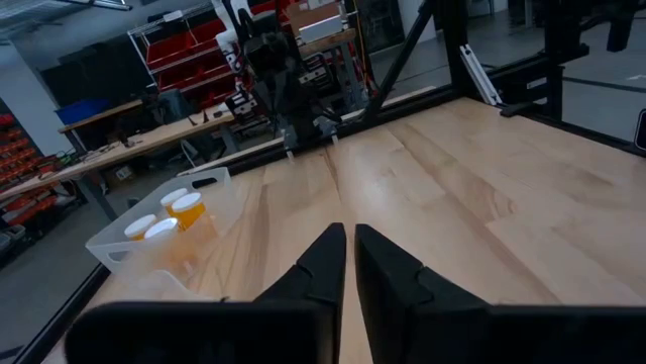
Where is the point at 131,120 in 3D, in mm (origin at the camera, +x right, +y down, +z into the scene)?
(-2042, -677, 3413)

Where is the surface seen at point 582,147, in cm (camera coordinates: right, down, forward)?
(32.7, -4.8, 41.1)

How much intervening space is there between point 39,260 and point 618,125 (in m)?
4.83

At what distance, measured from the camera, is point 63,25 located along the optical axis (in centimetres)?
421.4

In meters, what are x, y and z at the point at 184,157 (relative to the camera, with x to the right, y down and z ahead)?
(-1.649, -0.326, 3.795)

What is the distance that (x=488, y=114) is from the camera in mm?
600

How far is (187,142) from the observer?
343.4 cm

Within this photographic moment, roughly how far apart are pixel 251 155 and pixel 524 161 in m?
0.58

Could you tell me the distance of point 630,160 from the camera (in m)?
0.36

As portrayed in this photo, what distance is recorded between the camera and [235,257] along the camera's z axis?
43.6cm

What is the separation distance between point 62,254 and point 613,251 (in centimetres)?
401.0

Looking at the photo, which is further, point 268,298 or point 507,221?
point 507,221

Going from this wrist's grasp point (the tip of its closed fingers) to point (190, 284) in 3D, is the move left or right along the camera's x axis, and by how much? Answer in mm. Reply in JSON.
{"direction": "left", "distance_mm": 181}

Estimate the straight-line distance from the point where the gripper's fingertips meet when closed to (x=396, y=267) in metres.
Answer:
0.04

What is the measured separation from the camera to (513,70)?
722mm

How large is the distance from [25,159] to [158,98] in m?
2.17

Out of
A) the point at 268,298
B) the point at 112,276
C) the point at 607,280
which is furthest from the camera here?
the point at 112,276

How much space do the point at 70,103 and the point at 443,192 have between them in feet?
18.54

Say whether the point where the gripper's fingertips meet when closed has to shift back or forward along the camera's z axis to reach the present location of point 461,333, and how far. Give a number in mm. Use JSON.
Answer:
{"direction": "back", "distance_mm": 68}

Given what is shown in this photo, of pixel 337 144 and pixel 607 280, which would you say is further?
pixel 337 144

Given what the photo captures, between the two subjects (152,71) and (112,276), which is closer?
(112,276)

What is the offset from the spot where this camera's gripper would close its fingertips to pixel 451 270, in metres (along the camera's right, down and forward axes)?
(0.107, 0.060, 0.194)

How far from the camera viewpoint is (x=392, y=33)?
5.24 metres

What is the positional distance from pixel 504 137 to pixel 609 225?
24.0 centimetres

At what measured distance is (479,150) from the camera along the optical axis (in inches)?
19.23

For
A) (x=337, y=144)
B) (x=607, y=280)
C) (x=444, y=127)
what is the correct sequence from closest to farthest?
1. (x=607, y=280)
2. (x=444, y=127)
3. (x=337, y=144)

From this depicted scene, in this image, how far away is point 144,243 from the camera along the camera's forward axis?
0.40 metres
